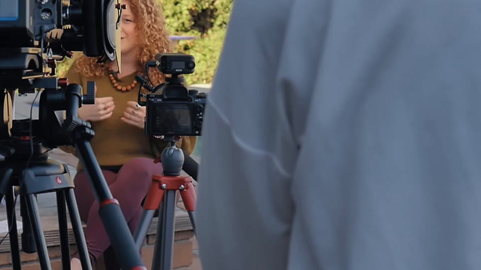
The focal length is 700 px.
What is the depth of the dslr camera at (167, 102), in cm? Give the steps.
Edges: (171, 53), (171, 140)
True span ≈ 28.2 cm
Span in the image = 140 − 53 = 87 px
Distance = focal length × true span ÷ span in the image = 700 × 28.2 ÷ 87 = 226.9 cm
